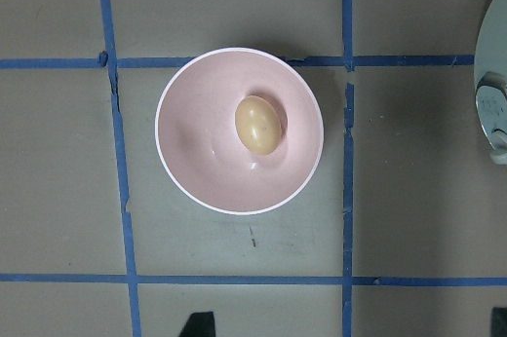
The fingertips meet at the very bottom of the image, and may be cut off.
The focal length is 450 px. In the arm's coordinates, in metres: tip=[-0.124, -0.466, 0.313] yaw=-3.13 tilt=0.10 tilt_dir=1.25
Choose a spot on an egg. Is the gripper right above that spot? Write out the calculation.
Egg: at (258, 127)
Spot straight below the gripper: (336, 155)
Offset right in the picture ≈ -0.074 m
Offset up in the picture ≈ 0.035 m
Picture right, in the arm's axes = (cos(yaw), sin(yaw)) = (cos(-3.13), sin(-3.13)) = (-1.000, -0.012)
Picture up, in the arm's axes = (-sin(yaw), cos(yaw)) = (0.012, -1.000)
Move = offset right × picture right + offset up × picture up = -0.074 × (-1.000, -0.012) + 0.035 × (0.012, -1.000) = (0.074, -0.034) m
New position = tip + move = (-0.124, -0.466) + (0.074, -0.034) = (-0.050, -0.500) m
Length of the move = √(0.074² + (-0.034)²) = 0.081 m
Lined up (within 0.02 m)? 0.081 ≥ 0.02, so no
